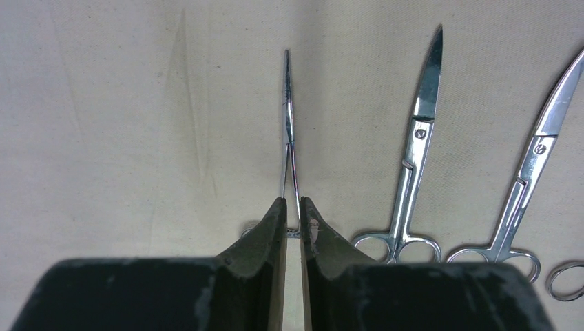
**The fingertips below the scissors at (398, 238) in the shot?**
No.

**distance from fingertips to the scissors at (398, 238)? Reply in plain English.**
My estimate: 6.9 cm.

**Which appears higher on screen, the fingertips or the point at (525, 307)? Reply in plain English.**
In the image, the fingertips appear higher than the point at (525, 307).

